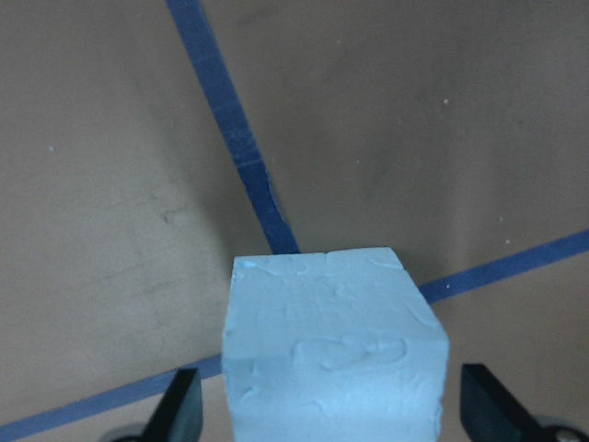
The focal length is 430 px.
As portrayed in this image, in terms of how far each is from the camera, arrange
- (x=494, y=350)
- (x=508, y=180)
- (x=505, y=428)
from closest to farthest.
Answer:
(x=505, y=428)
(x=508, y=180)
(x=494, y=350)

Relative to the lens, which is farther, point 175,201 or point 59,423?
point 59,423

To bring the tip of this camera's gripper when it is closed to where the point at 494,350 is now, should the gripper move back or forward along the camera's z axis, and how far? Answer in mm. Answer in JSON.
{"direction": "forward", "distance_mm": 28}

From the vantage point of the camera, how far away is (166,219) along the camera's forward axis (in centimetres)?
15.7

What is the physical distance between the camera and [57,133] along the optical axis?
14.4cm

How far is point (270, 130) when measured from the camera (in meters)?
0.147

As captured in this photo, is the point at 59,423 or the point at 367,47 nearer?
the point at 367,47

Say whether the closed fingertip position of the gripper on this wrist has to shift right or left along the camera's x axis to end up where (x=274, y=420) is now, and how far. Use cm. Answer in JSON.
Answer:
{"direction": "left", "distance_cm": 1.8}

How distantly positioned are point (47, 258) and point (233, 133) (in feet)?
0.279

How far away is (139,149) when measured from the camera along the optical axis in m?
0.147

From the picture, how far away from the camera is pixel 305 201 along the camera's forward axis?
0.517ft

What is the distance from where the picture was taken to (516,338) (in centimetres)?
18.6

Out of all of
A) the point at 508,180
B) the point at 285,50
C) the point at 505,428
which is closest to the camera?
the point at 505,428

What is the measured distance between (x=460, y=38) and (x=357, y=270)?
84mm

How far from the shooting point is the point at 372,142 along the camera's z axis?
15.1 centimetres

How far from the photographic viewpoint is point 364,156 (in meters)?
0.152

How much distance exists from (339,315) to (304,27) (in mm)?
90

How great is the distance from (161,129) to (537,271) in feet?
0.512

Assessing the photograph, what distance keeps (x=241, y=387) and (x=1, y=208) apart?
111 millimetres

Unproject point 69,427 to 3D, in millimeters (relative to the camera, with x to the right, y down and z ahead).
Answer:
(-102, 93, 191)

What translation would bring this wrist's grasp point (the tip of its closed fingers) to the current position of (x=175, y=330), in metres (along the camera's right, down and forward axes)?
(-0.061, -0.013, 0.014)

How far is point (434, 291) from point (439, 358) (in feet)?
0.217

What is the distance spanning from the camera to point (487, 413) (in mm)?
124

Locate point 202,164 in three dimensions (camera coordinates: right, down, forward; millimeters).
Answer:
(-33, -20, 150)

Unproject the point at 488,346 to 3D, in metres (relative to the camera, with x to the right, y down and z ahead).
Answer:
(0.084, 0.055, 0.187)

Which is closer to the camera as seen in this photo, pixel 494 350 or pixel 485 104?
pixel 485 104

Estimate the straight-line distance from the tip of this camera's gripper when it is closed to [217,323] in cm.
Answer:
4.9
